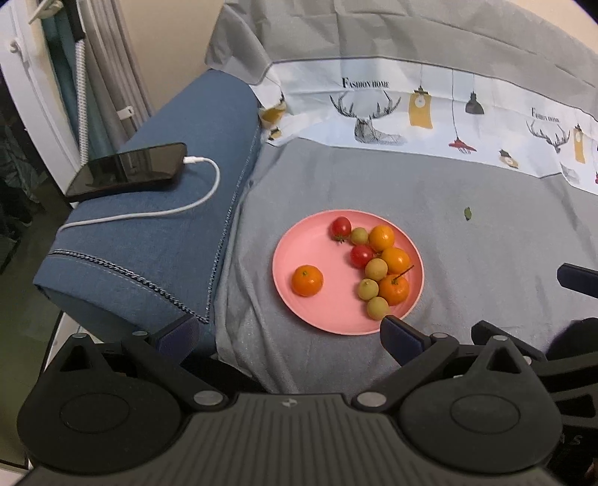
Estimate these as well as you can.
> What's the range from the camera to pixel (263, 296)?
about 33.6 centimetres
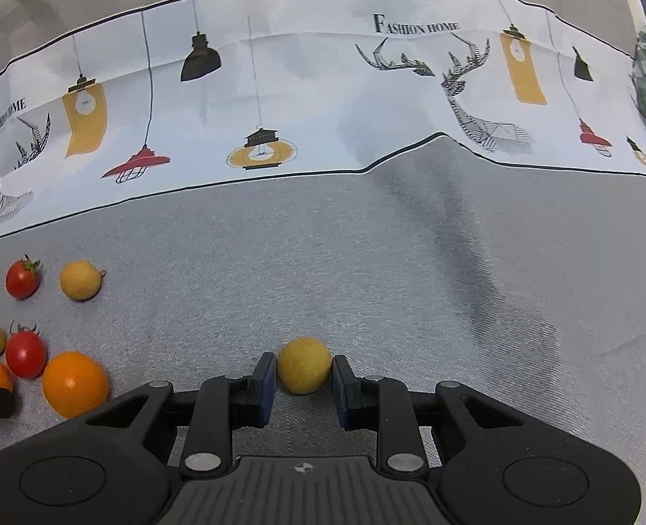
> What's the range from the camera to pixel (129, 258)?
about 22.3 centimetres
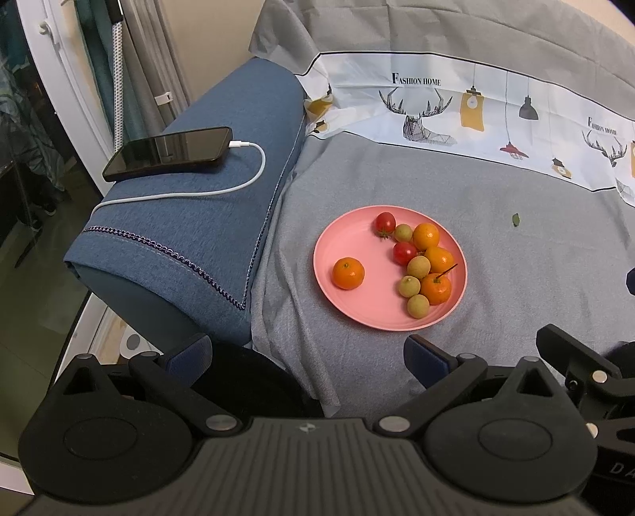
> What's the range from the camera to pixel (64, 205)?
about 109.1 centimetres
